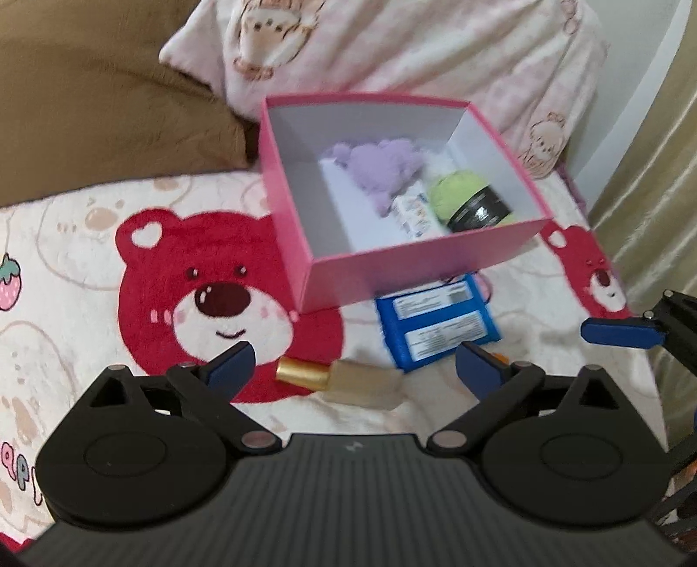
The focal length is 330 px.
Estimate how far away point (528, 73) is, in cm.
36.9
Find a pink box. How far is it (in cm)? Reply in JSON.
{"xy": [335, 233], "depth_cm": 36.2}
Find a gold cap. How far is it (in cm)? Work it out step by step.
Location: (299, 373)
Endpoints: (277, 369), (329, 379)
Apparent span = √((329 − 277)² + (379 − 369)²) = 53 px
Actual span ≈ 4.5 cm
Distance = focal length × actual span / apparent span = 330 × 4.5 / 53 = 28.0 cm
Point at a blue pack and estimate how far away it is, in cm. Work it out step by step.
Location: (424, 322)
Endpoints: (424, 286), (448, 355)
Apparent span = √((448 − 424)² + (355 − 286)²) = 73 px
Actual span ≈ 7.6 cm
Distance = focal length × actual span / apparent span = 330 × 7.6 / 73 = 34.4 cm
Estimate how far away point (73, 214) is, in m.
0.289
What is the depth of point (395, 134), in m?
0.408
